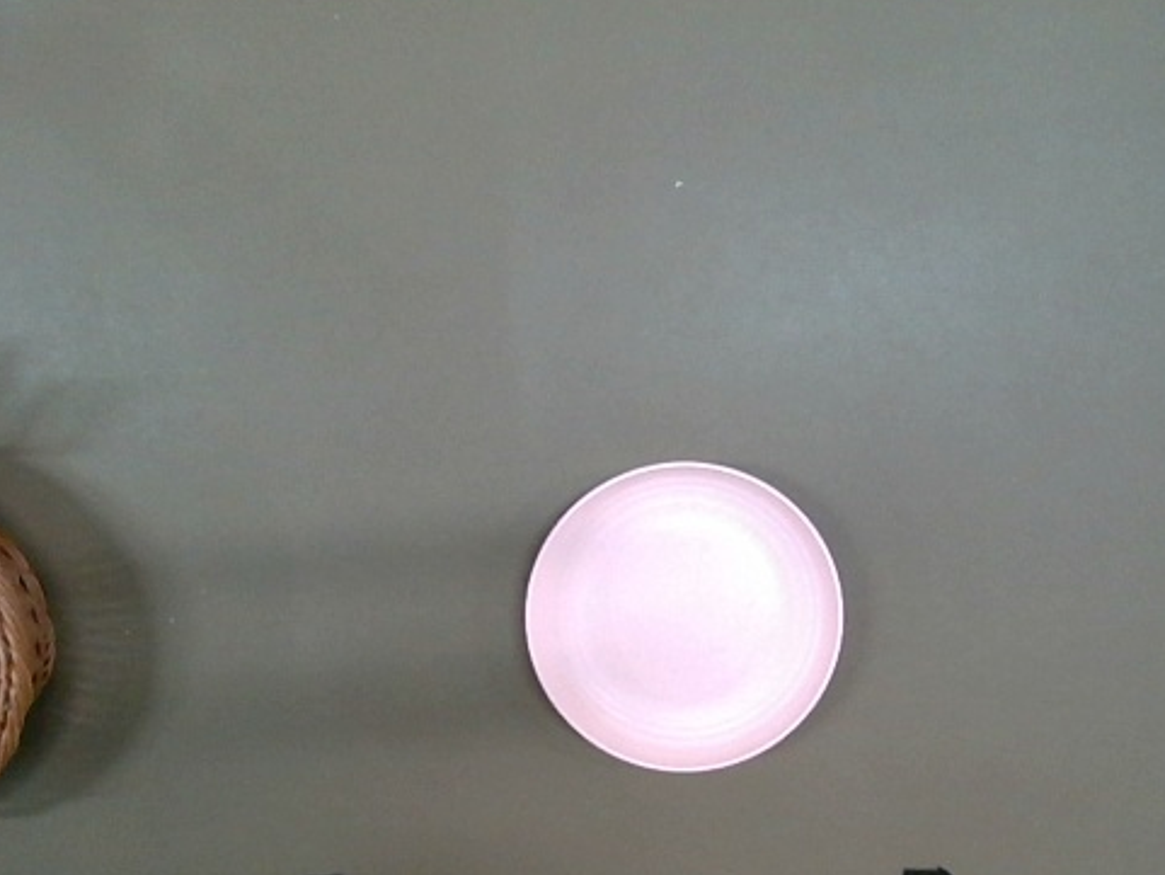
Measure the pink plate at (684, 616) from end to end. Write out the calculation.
True size ≈ 19.9 cm
Endpoints: (524, 616), (844, 616)
Size in pixels = 844 - 524 = 320 px
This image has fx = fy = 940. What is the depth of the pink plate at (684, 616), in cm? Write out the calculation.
Depth = focal length · true size / size in pixels = 940 · 19.9 / 320 = 58.5 cm
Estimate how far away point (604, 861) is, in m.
0.634
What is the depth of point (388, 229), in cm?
57.2
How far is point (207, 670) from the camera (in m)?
0.615
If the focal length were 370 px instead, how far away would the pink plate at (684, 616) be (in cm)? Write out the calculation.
Depth = focal length · true size / size in pixels = 370 · 19.9 / 320 = 23.0 cm
